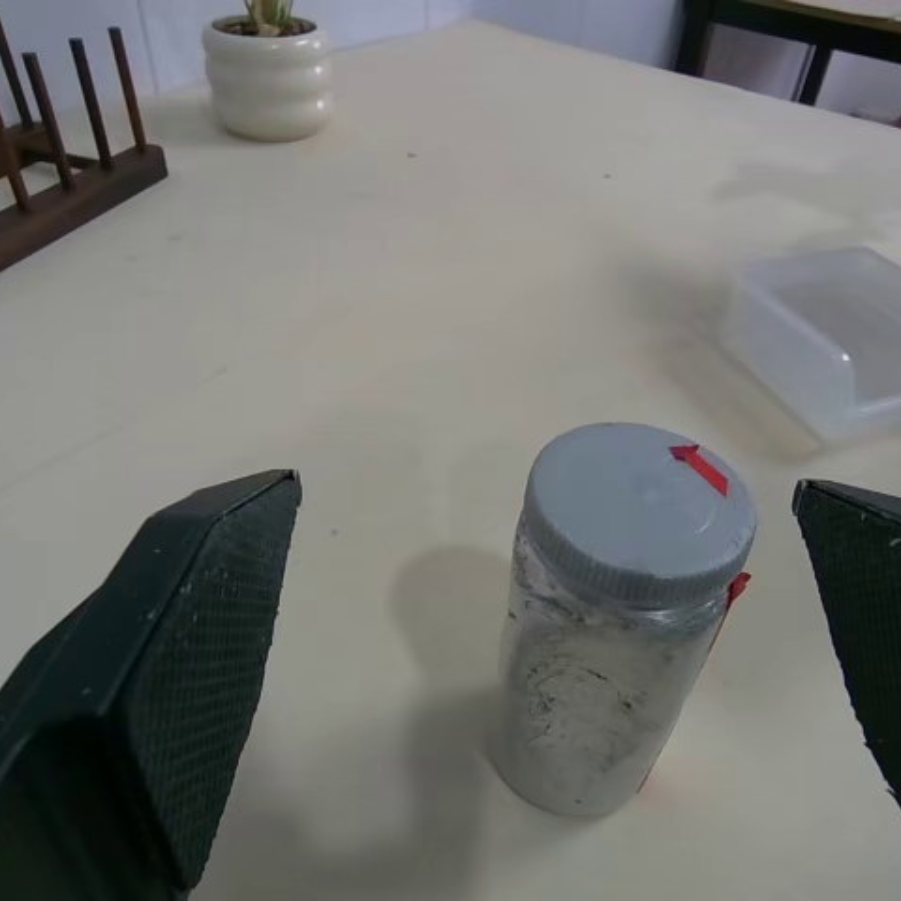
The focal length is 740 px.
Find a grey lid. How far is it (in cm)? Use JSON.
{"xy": [629, 524], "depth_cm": 15.1}
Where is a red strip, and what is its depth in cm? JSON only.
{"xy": [691, 455], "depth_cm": 16.7}
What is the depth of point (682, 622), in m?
0.154
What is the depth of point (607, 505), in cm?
15.5
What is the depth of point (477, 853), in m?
0.201
